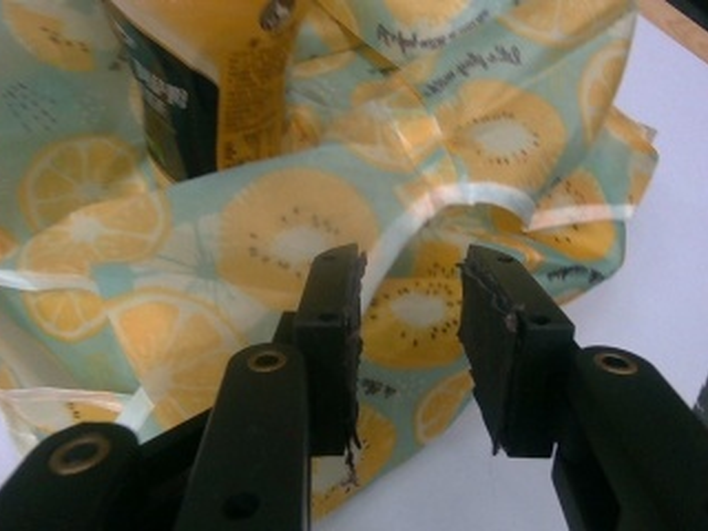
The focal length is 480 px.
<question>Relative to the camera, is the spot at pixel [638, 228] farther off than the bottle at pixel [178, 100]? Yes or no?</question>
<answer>yes</answer>
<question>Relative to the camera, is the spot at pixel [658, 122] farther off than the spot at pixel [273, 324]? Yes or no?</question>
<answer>yes</answer>
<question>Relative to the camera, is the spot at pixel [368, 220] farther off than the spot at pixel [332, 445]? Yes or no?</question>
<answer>yes</answer>
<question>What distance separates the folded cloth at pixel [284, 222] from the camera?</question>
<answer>approx. 144 millimeters</answer>
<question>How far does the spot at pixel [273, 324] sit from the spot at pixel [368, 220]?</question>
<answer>approx. 42 millimeters</answer>
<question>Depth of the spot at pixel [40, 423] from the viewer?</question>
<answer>approx. 149 millimeters</answer>
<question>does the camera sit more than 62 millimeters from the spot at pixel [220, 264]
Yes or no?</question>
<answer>yes</answer>
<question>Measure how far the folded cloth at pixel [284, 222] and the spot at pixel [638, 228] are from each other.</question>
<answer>approx. 209 millimeters</answer>
